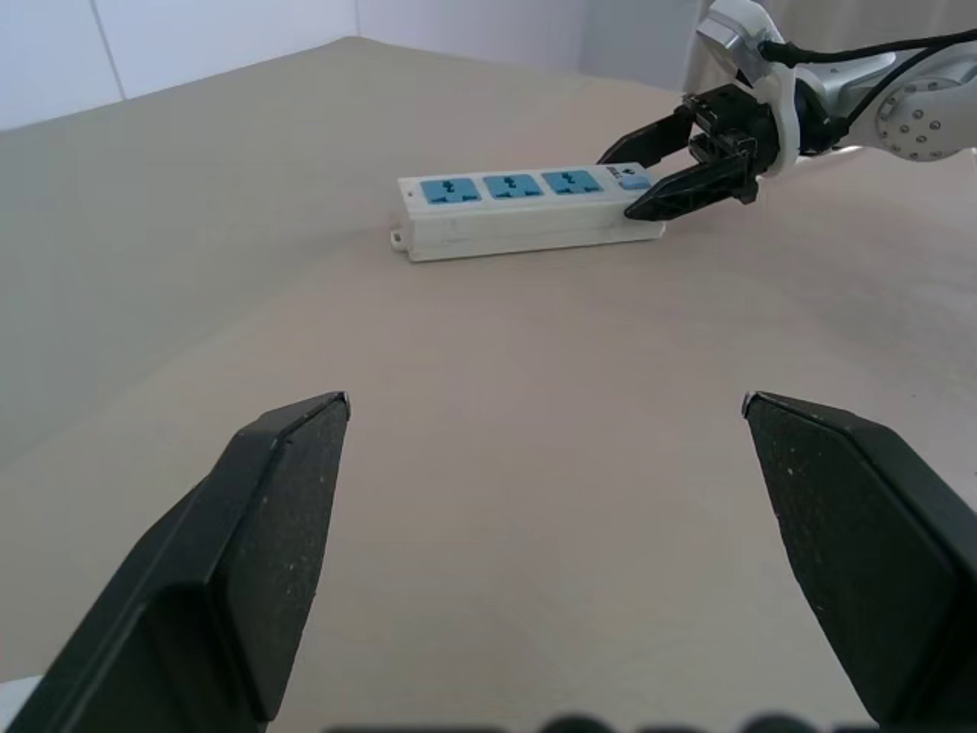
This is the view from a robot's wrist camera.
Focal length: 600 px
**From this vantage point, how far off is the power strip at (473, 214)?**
Approximately 36.3 centimetres.

